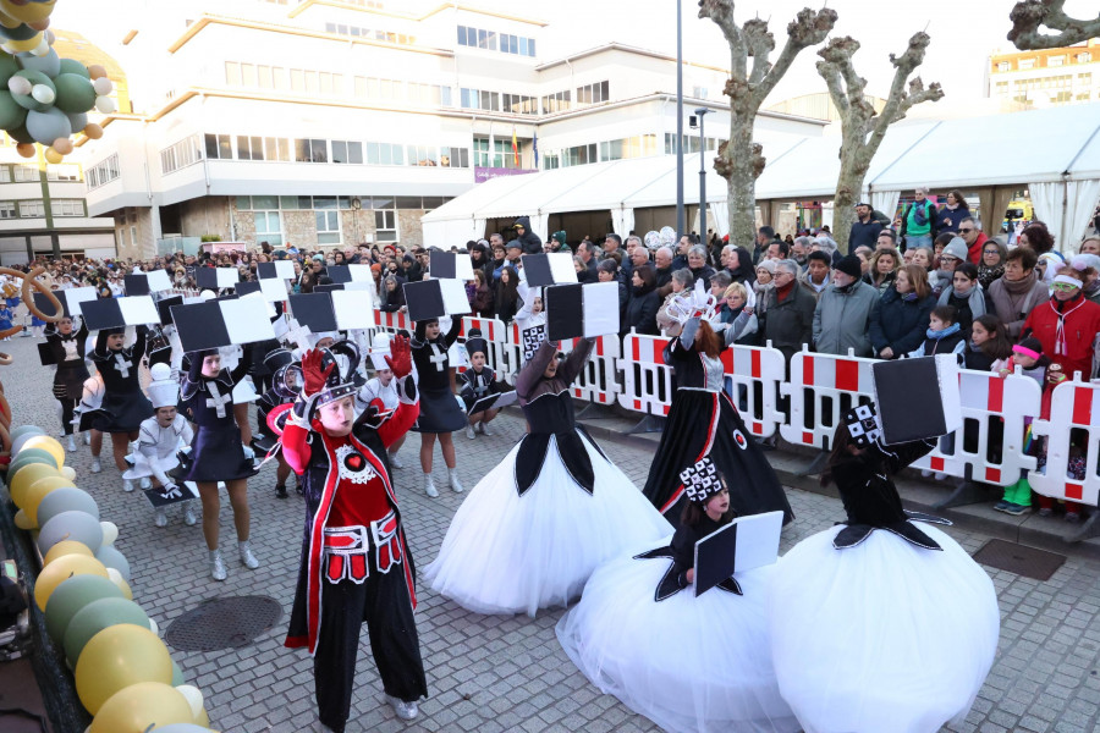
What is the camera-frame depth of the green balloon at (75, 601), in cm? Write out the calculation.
Opposite edges: (48, 634), (114, 583)
True span across the line of sight ≈ 33.3 cm
Span in pixels = √((114 - 48)² + (634 - 583)²) = 83 px
Focal length ≈ 760 px
Distance = focal length · true span / span in pixels = 760 · 33.3 / 83 = 304.9 cm
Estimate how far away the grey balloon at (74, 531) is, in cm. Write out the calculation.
Opposite edges: (37, 539), (103, 536)
True span across the line of sight ≈ 30.9 cm
Span in pixels = √((103 - 37)² + (539 - 536)²) = 66 px
Distance = focal length · true span / span in pixels = 760 · 30.9 / 66 = 355.8 cm
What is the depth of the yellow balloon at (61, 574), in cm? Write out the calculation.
Opposite edges: (34, 601), (102, 563)
True span across the line of sight ≈ 32.5 cm
Span in pixels = √((102 - 34)² + (601 - 563)²) = 78 px
Distance = focal length · true span / span in pixels = 760 · 32.5 / 78 = 316.7 cm
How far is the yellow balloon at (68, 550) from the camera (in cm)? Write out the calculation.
Opposite edges: (43, 561), (93, 552)
True span across the line of sight ≈ 22.3 cm
Span in pixels = √((93 - 43)² + (561 - 552)²) = 51 px
Distance = focal length · true span / span in pixels = 760 · 22.3 / 51 = 332.3 cm
